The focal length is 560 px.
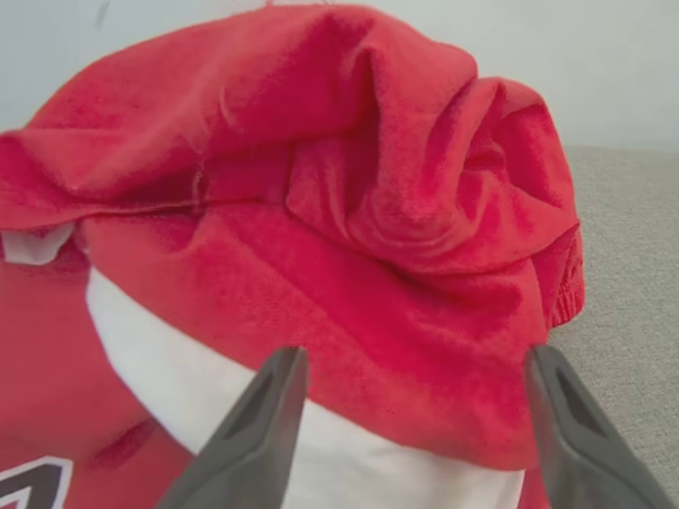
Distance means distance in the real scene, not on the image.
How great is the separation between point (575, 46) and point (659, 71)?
9.6 cm

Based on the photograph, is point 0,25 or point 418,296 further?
point 0,25

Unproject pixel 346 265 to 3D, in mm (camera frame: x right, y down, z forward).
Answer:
(2, 3, 140)

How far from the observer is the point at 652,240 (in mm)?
266

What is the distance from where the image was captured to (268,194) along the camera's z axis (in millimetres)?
150

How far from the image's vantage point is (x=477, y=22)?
472mm

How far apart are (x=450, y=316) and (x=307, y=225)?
4.3 centimetres

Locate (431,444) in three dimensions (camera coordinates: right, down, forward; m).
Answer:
(0.020, 0.043, 0.119)

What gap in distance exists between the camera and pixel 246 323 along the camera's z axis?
0.13 m

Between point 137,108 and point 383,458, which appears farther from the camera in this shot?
point 137,108

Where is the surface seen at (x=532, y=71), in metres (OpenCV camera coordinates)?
(0.173, -0.164, 0.500)

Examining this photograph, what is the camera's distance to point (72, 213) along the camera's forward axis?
156mm

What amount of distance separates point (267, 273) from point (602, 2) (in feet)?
1.51

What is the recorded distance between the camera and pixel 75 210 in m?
0.16

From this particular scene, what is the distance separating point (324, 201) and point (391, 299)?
0.03 metres

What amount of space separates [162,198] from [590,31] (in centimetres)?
45.5

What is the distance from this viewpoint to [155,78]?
6.54 inches

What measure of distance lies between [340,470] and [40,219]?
0.10 m

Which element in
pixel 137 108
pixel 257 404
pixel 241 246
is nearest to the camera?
pixel 257 404

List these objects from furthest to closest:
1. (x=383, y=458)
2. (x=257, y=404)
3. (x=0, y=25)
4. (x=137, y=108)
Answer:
(x=0, y=25)
(x=137, y=108)
(x=383, y=458)
(x=257, y=404)

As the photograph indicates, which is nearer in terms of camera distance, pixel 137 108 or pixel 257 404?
pixel 257 404

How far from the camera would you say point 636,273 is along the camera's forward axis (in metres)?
0.24

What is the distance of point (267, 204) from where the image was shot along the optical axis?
149 mm
